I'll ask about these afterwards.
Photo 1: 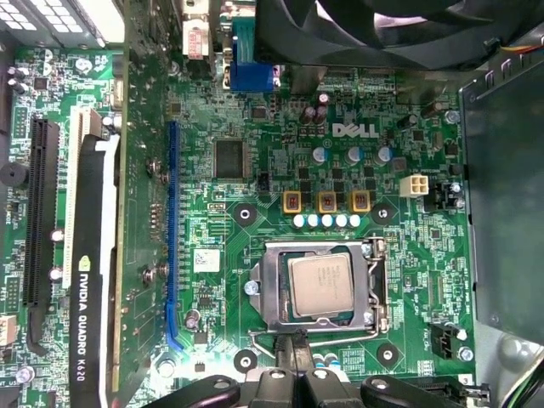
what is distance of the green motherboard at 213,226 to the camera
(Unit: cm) 17.6 cm
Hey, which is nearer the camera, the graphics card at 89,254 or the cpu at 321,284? The graphics card
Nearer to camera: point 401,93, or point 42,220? Point 42,220
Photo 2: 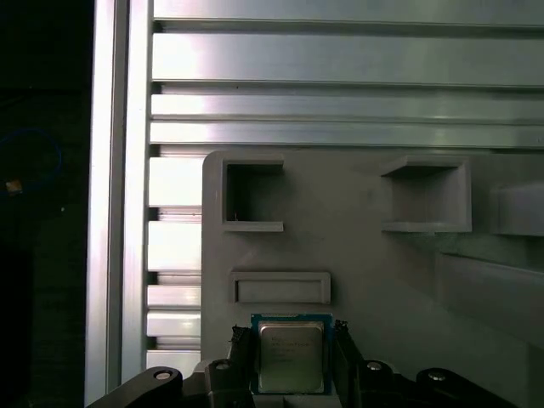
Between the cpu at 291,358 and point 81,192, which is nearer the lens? The cpu at 291,358
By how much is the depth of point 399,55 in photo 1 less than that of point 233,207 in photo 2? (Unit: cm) 5.5 cm
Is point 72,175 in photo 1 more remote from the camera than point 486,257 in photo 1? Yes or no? No
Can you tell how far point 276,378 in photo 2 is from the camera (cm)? 14.2 cm
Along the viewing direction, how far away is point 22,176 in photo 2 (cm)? 106.8 cm
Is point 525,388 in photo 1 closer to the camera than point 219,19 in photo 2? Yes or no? Yes
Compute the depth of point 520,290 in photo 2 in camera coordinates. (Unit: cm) 13.8 cm
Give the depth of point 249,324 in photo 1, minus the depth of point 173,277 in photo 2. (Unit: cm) -3.9 cm
